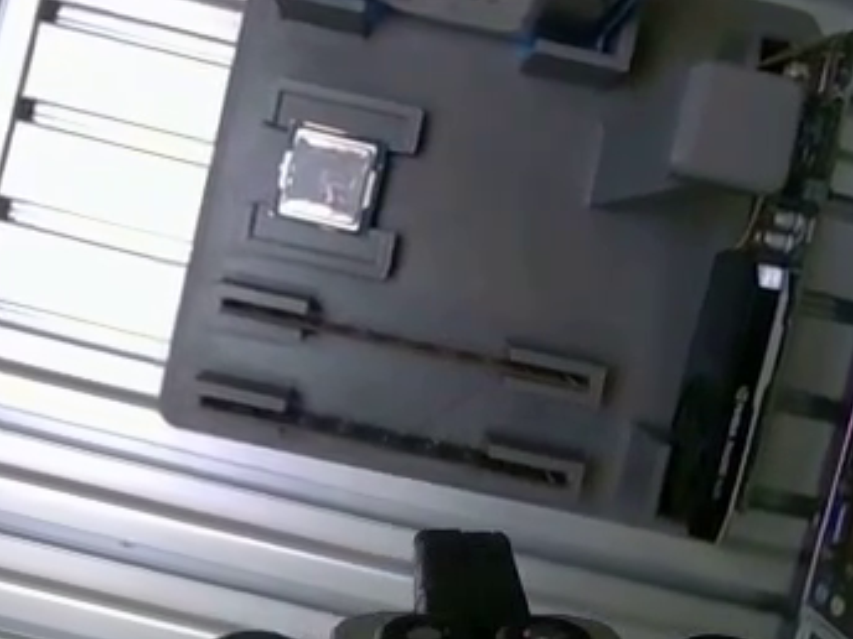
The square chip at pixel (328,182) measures 3.6 centimeters across.
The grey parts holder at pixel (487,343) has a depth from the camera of 37.0 centimeters.
